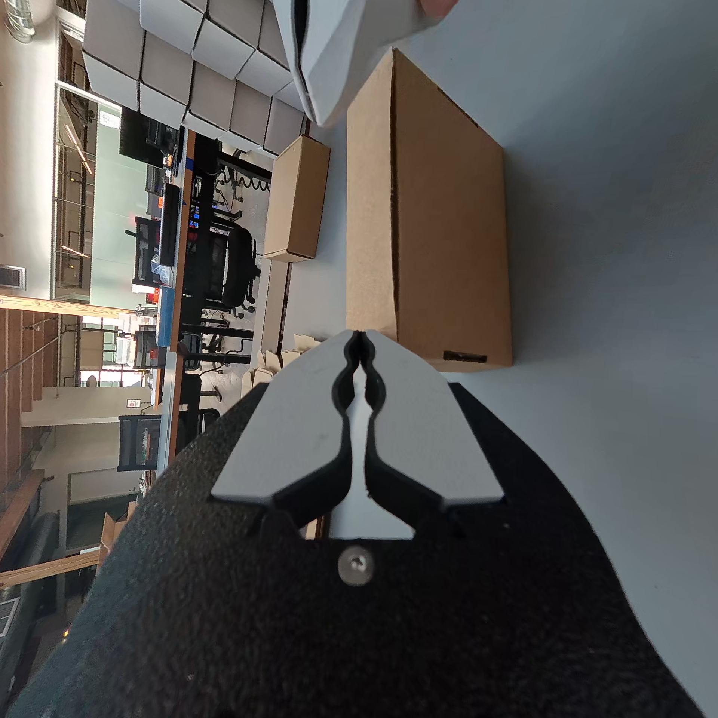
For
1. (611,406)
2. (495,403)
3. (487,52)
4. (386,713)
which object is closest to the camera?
(386,713)

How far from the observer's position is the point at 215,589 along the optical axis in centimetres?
4.6

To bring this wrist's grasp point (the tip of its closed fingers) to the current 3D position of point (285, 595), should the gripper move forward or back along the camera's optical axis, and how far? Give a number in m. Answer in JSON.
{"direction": "back", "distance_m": 0.098}

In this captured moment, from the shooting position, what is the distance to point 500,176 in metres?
0.203

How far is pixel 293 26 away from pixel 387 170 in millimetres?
59

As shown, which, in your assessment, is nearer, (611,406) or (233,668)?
(233,668)

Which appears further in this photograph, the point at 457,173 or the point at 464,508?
the point at 457,173

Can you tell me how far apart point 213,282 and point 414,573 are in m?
2.449

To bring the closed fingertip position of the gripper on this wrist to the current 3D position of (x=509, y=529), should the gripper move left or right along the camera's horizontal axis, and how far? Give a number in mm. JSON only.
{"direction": "right", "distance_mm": 29}

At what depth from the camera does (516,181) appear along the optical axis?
199mm

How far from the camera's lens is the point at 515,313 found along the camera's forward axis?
194 mm

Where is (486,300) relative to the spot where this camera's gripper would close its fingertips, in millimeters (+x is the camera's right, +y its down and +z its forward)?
(77, -25, 37)

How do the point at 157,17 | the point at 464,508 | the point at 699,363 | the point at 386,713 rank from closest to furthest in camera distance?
the point at 386,713, the point at 464,508, the point at 699,363, the point at 157,17

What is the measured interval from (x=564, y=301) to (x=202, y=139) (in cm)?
192.1

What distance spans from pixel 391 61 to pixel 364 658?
0.688ft

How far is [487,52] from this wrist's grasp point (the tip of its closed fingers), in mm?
250

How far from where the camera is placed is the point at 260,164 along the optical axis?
3069mm

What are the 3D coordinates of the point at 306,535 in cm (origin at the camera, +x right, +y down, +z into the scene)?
(-6.4, 21.4, 36.5)

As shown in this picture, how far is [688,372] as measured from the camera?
13.1 centimetres

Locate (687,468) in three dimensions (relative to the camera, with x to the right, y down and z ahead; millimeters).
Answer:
(141, 47, 129)

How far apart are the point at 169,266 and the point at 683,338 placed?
2108 mm

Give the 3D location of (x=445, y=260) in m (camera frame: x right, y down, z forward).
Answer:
(0.046, -0.052, 0.160)

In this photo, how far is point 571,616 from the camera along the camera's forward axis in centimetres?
4.4

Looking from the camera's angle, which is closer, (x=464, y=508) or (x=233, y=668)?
(x=233, y=668)

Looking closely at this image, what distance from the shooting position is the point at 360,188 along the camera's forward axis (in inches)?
6.32

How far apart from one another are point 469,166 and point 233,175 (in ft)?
15.028

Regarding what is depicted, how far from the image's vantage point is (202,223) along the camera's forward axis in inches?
63.07
